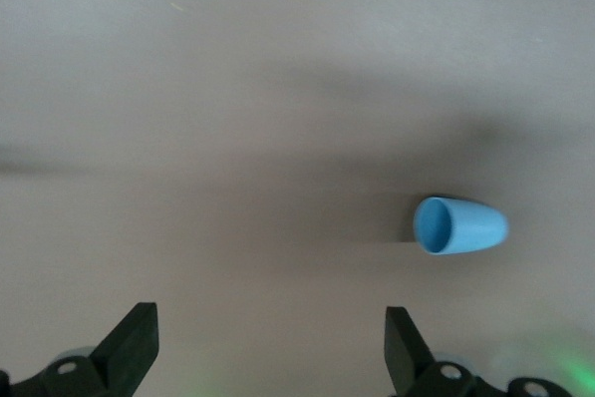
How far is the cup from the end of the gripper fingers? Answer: 386 millimetres
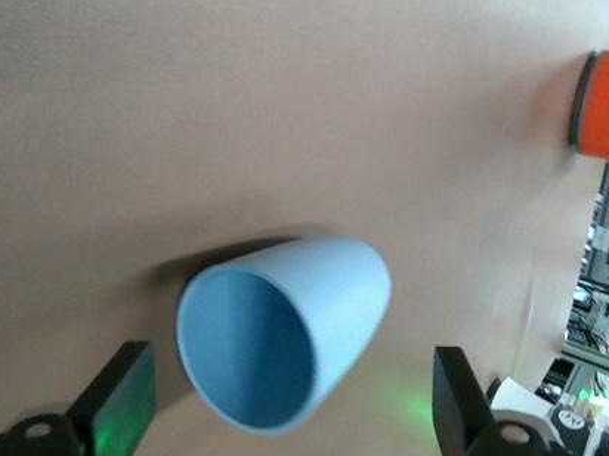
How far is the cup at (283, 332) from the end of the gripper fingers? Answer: 139 millimetres
